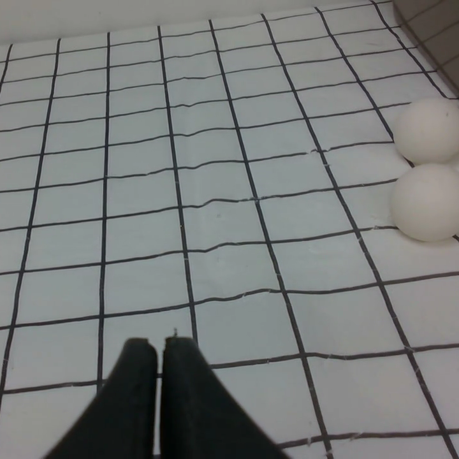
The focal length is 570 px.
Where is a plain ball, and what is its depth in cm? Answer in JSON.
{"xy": [431, 199], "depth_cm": 27.3}
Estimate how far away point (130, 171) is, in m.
0.364
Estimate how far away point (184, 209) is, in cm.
33.0
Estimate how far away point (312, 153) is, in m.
0.352
